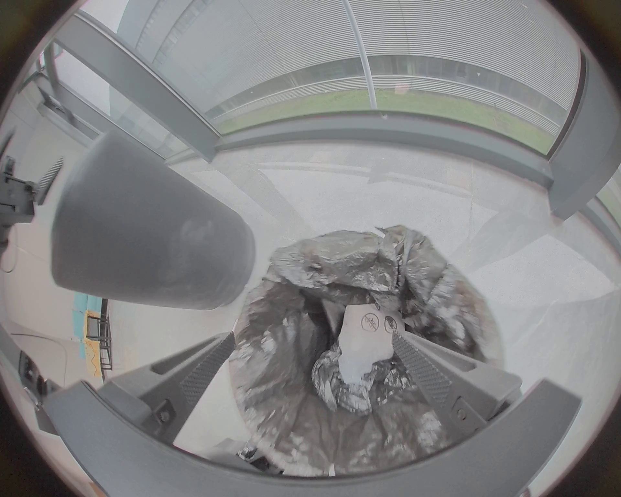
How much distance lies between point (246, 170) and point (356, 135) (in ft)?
1.480

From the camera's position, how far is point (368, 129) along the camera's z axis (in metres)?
0.397

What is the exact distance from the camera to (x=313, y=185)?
0.466 m

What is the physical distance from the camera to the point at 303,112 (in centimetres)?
51.0

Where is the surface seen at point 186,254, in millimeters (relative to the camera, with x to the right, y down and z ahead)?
(-235, 8, 276)

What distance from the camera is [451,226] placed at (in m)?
0.293

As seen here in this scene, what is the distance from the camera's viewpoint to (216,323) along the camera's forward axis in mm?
464

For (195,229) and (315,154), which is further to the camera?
(315,154)

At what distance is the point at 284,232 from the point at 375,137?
383mm

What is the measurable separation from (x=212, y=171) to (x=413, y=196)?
0.933 meters

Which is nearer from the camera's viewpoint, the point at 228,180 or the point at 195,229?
the point at 195,229

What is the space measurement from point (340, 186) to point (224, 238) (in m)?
0.321

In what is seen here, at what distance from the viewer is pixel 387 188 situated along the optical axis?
1.228ft

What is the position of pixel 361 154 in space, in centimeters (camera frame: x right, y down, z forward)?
(14.8, -27.3, 43.3)

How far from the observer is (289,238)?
0.444 meters

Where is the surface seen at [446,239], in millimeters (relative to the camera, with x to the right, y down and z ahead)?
(285, -20, 291)

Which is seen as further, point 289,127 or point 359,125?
point 289,127

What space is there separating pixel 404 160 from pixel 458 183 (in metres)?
0.149

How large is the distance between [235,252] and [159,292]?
0.193 meters

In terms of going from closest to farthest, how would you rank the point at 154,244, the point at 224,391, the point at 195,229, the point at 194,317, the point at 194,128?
the point at 154,244 < the point at 195,229 < the point at 224,391 < the point at 194,317 < the point at 194,128

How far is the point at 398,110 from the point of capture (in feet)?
1.176

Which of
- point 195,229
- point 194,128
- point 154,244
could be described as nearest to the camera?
point 154,244

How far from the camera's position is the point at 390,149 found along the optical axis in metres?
0.400
